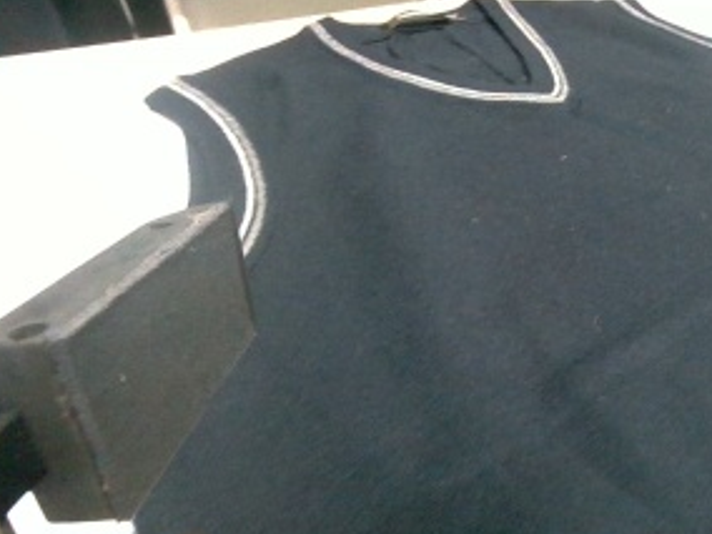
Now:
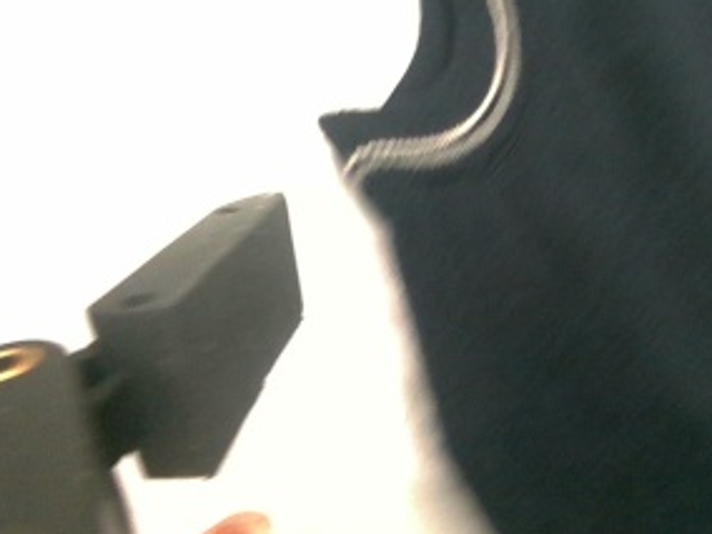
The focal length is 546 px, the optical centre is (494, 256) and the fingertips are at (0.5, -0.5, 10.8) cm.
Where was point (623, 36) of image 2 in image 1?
[360, 181]
